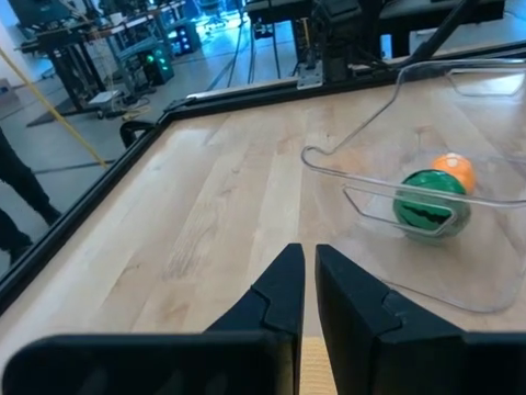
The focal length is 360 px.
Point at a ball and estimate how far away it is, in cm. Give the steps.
Location: (453, 164)
Edge pixels: (440, 156), (474, 181)
Size in the image = sqrt((474 - 440)^2 + (181 - 156)^2) = 42 px
True size ≈ 4.3 cm
Distance = focal length * true size / size in the image = 360 * 4.3 / 42 = 36.9 cm
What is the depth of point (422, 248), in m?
0.321
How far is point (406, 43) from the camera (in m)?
1.019
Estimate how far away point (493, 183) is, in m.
0.374
